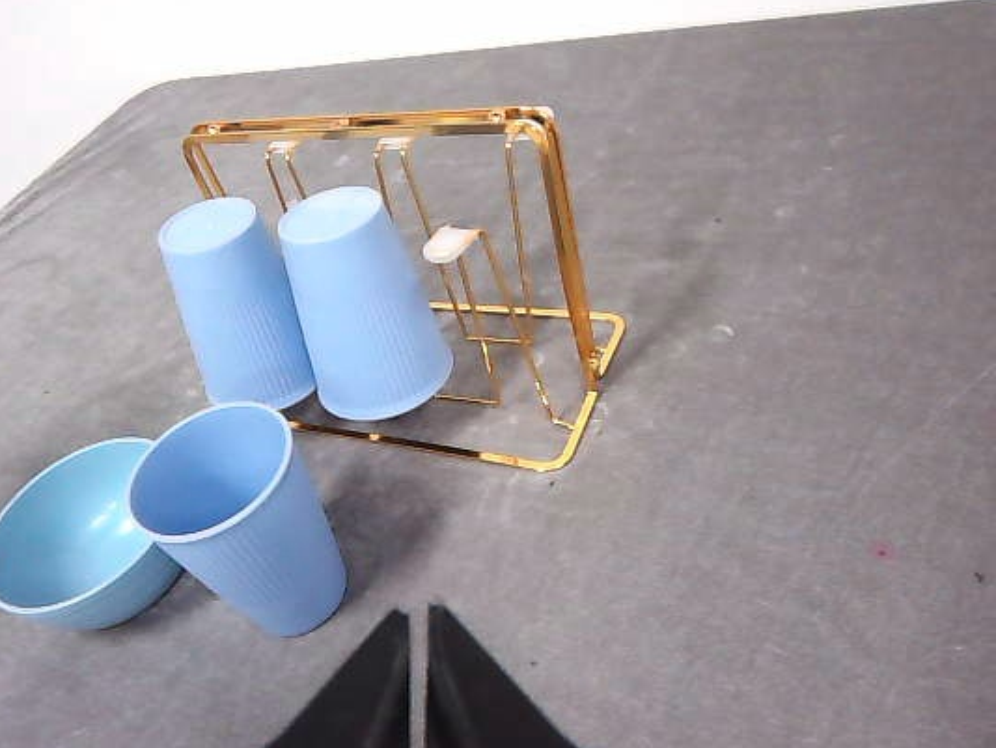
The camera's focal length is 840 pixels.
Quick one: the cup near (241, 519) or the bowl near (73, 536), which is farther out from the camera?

the bowl

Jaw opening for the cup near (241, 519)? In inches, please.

2.8 inches

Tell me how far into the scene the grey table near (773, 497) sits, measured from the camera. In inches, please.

16.0 inches

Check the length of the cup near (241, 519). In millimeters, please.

120 millimeters

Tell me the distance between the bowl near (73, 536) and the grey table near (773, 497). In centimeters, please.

39.6 centimeters

